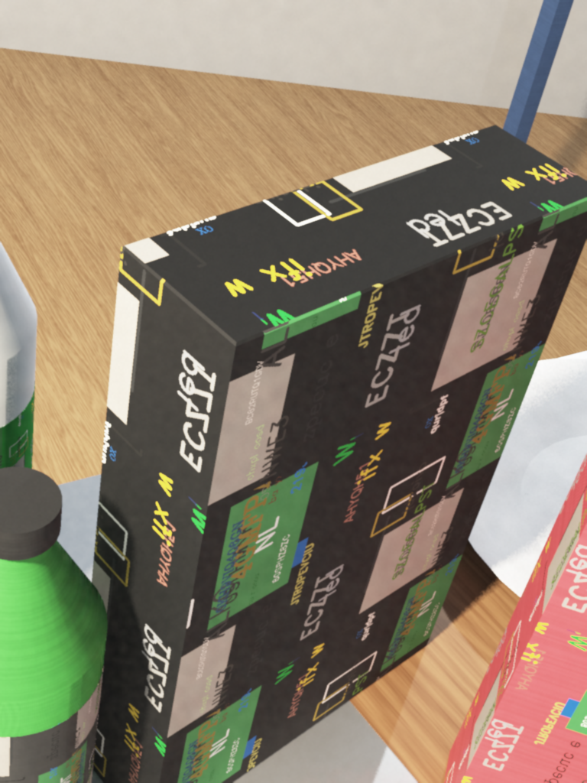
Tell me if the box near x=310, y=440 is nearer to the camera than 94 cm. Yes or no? Yes
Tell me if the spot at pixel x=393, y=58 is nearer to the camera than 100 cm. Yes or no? No
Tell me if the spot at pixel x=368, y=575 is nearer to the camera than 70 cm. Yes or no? Yes
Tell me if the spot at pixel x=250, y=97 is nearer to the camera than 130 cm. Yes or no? No
